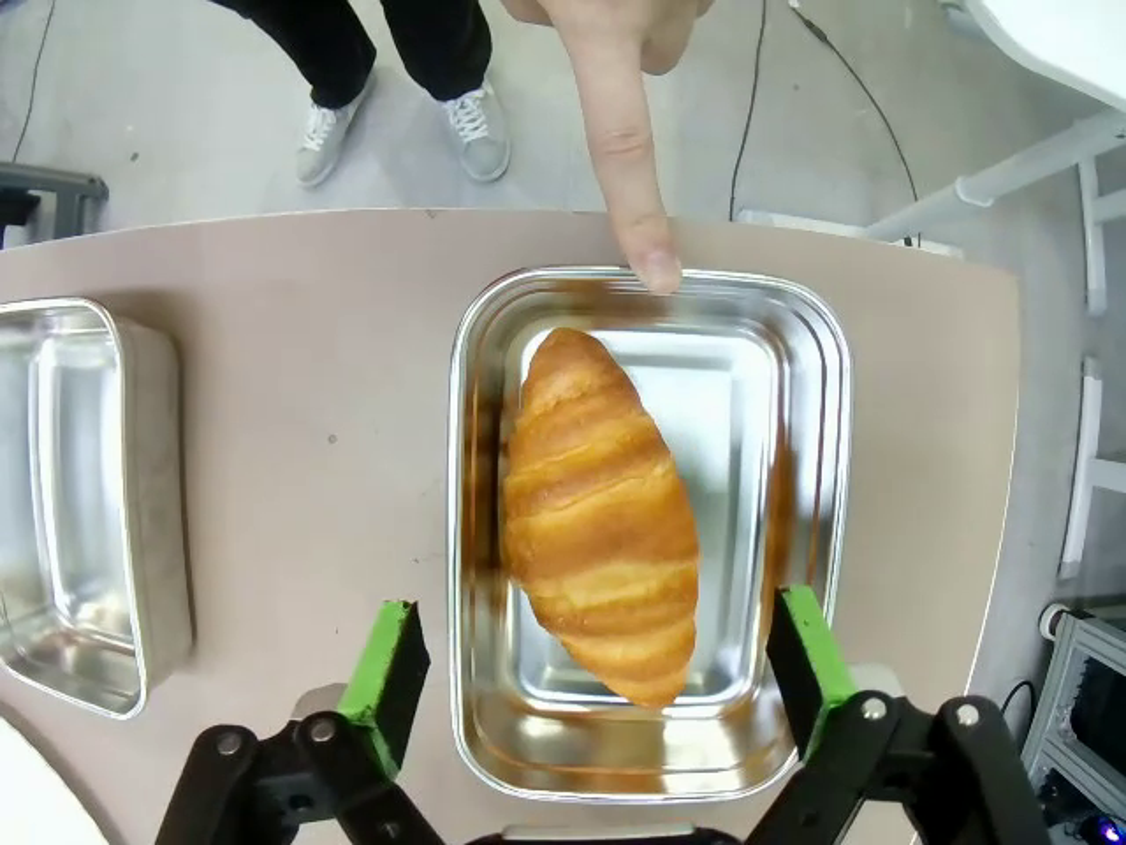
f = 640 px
1. how far away is the bread near x=597, y=513 from the camera in this shot
about 20.5 cm
2. Determine the length of the bread near x=597, y=513.
about 12.1 cm
3. Tell me how wide the bread near x=597, y=513 is.
about 6.6 cm
4. Range to the container near x=481, y=583?
about 22.1 cm
